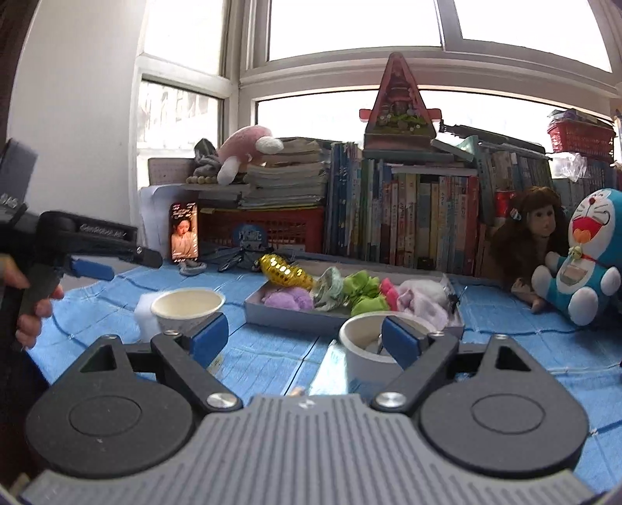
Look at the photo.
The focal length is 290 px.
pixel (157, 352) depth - 7.6 centimeters
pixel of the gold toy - (286, 272)
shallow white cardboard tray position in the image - (288, 317)
